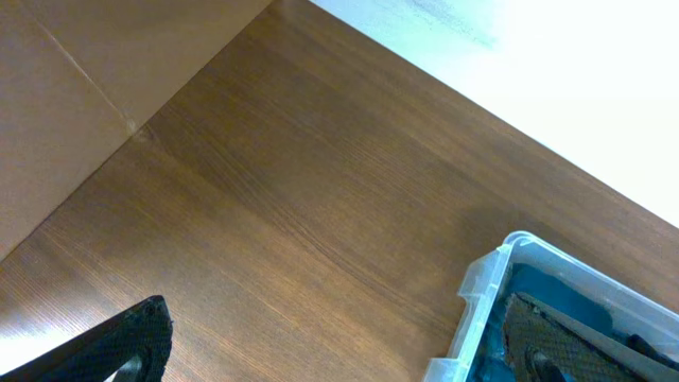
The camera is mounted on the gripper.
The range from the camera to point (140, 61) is 50cm.
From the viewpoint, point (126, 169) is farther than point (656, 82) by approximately 10cm.
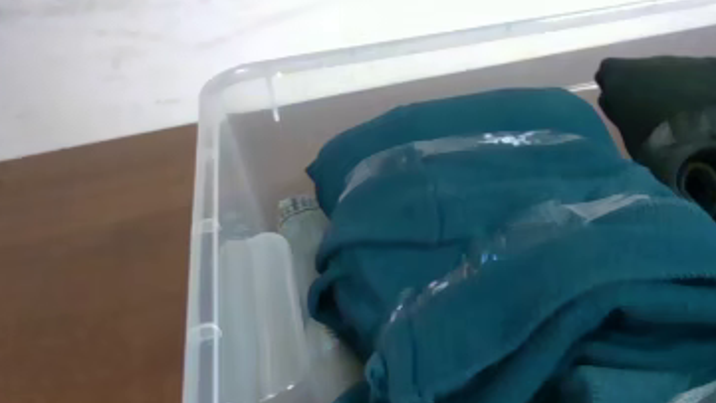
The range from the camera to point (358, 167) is 28cm.
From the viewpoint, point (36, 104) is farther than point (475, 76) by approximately 23cm.
